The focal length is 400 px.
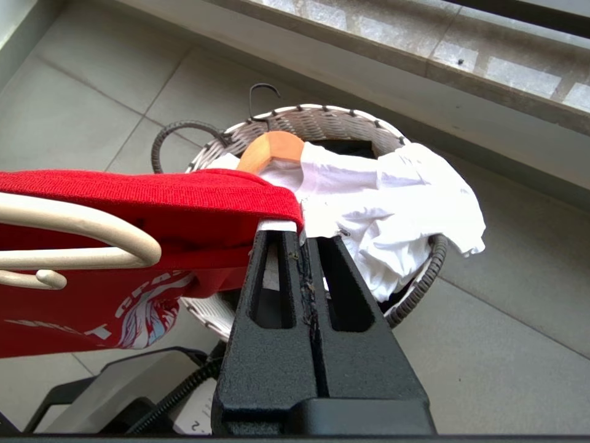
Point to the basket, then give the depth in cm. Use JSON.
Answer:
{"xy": [321, 114], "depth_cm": 58.6}

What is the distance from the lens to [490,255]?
0.795 m

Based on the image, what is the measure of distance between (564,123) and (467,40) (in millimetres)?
183

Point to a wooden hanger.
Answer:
(271,147)

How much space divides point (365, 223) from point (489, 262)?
402 mm

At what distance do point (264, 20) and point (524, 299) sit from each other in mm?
713

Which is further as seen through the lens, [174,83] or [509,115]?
[174,83]

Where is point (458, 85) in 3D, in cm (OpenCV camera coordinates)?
(24.9, -20.9, 63.4)

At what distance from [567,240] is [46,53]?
1.558 metres

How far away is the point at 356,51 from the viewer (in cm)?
70.1

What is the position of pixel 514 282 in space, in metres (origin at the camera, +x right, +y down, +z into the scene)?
(0.403, 0.112, 0.770)

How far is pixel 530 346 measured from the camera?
0.734 meters

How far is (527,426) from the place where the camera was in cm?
71.1

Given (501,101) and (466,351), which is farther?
(466,351)

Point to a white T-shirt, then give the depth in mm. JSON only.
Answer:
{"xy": [388, 203], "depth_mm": 496}

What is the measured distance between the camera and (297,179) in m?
0.591

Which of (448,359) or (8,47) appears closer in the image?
(448,359)

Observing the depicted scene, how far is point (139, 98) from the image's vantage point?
111.4cm

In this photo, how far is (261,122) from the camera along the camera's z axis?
1.992 feet

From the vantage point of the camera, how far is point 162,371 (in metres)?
0.610
